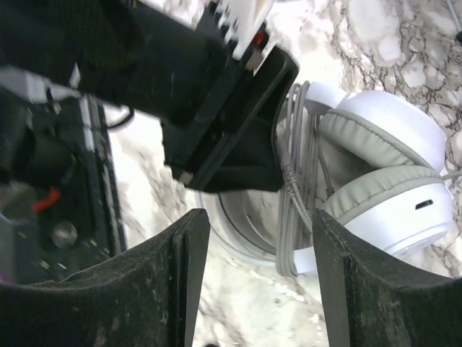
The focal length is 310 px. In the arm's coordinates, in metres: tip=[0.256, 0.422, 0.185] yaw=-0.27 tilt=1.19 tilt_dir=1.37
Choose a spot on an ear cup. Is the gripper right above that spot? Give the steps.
Ear cup: pixel (386, 182)
Where the gripper would land: (288, 239)
Error right in the picture ~ 0.072 m
Error up in the picture ~ 0.031 m
Picture right, in the arm's axes = (cos(yaw), sin(yaw)) = (cos(-0.27), sin(-0.27)) = (0.964, -0.267)
Picture up, in the arm's axes = (-sin(yaw), cos(yaw)) = (0.267, 0.964)
Move = error right * picture right + error up * picture up = 0.072 * (0.964, -0.267) + 0.031 * (0.267, 0.964) = (0.078, 0.011) m
Target = tip + move = (0.256, 0.422) + (0.078, 0.011) = (0.334, 0.433) m
Distance to move = sqrt(0.078**2 + 0.011**2) = 0.079 m
Lined up (within 0.02 m)? 0.079 >= 0.02, so no
